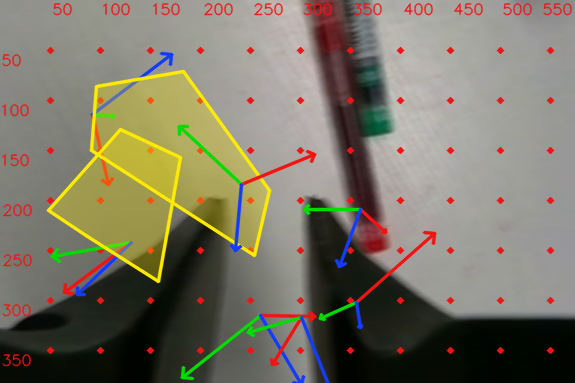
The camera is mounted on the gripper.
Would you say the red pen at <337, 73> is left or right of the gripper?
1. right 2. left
1
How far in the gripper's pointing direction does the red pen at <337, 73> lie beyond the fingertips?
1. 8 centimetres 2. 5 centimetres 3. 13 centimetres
1
